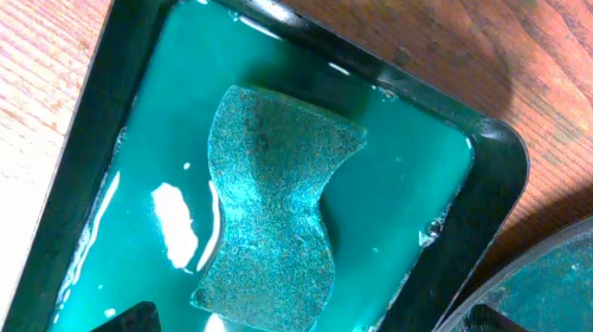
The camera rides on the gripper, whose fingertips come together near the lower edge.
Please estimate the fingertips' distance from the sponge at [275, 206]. 0.094m
